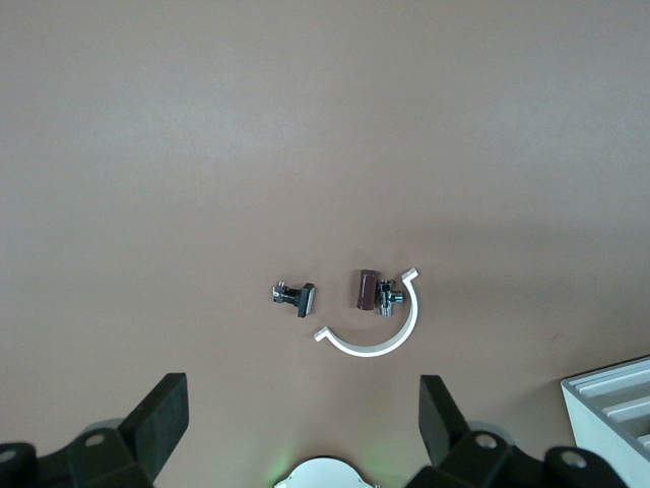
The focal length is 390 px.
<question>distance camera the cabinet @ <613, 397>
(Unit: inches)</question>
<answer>25.3</answer>
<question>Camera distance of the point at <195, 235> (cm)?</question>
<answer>64.3</answer>
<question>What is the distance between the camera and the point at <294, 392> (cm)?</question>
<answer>69.2</answer>
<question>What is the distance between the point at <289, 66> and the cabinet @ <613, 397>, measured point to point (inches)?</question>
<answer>29.1</answer>
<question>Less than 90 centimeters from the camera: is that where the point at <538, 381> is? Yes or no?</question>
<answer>yes</answer>
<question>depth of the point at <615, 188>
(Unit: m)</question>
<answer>0.607</answer>
